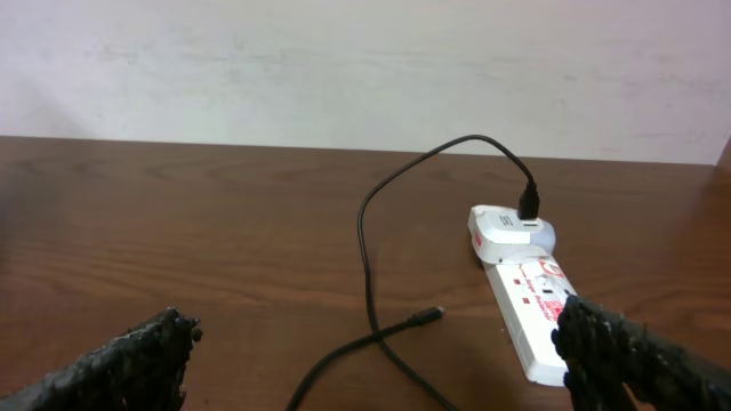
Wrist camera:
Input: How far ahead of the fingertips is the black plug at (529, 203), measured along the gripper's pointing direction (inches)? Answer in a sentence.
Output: To be level with the black plug at (529, 203), the gripper must still advance 9.2 inches.
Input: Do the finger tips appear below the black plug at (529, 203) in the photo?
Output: Yes.
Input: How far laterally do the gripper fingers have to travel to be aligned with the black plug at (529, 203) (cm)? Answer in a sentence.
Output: The lateral move that lines the hand up with the black plug at (529, 203) is 15.1 centimetres to the right.
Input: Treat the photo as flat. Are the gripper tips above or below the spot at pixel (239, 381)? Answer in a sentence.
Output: In the photo, the gripper tips are above the spot at pixel (239, 381).
